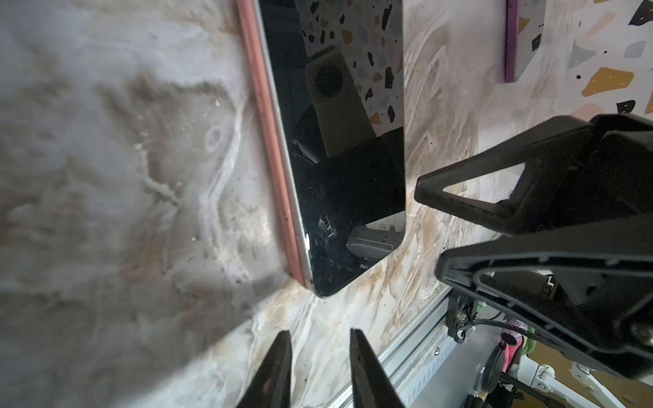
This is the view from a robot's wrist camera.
For this image, determine the depth of the spot at pixel x=457, y=115. 7.2 inches.
Please report the distance between the lens and the spot at pixel x=61, y=267. Depth: 2.5 inches.
How far apart are the spot at pixel x=107, y=121 and the spot at pixel x=61, y=267 in real space, point to point? About 1.6 inches, straight-line.
